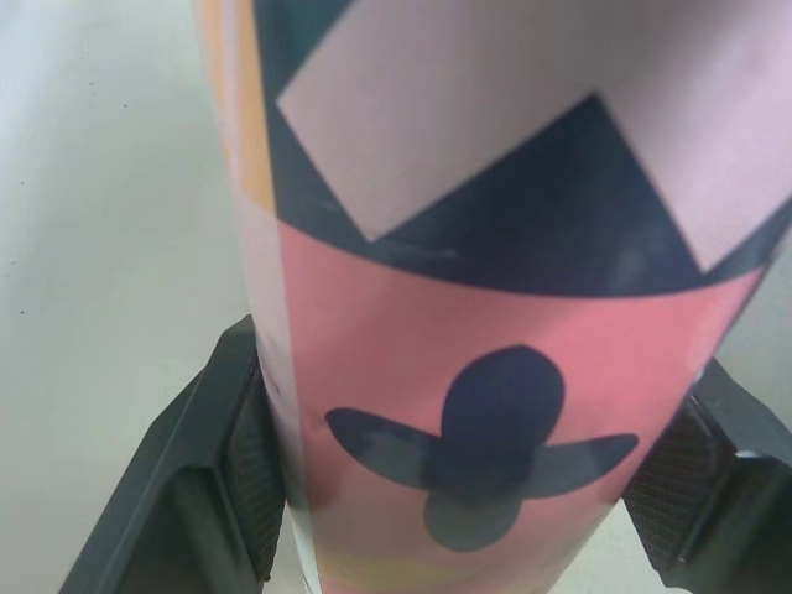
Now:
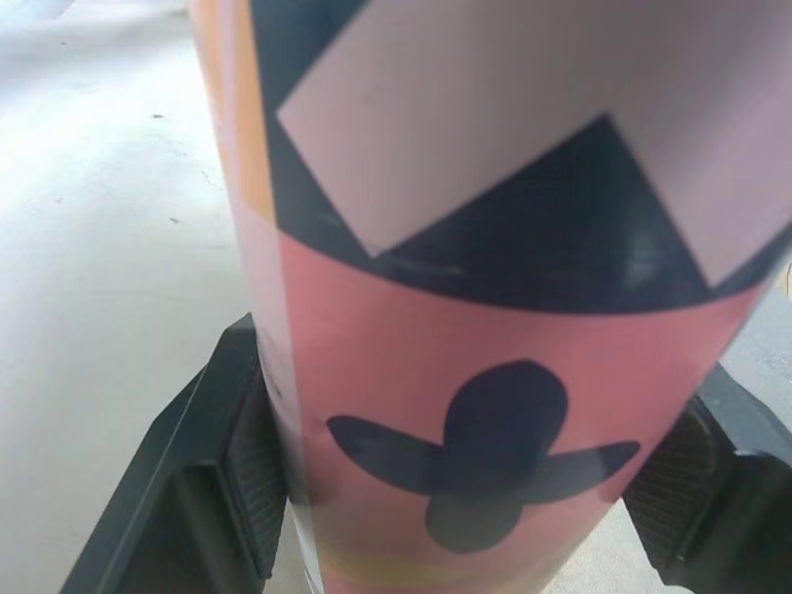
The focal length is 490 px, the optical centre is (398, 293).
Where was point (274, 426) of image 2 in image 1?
on the gripper
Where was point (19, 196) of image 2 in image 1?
out of view
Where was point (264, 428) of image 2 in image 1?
on the gripper
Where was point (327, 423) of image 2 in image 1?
on the gripper
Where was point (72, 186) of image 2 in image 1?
out of view
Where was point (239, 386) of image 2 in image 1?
on the gripper
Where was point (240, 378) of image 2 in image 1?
on the gripper
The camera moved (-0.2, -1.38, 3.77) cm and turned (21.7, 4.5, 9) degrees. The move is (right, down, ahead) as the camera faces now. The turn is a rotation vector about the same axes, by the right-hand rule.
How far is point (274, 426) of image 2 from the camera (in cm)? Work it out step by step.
Same point in image 1: it moves with the camera, so can't triangulate
Depth ≈ 6.7 cm
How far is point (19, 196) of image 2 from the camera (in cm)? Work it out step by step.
Same point in image 1: out of view, so can't triangulate
Depth ≈ 20.9 cm
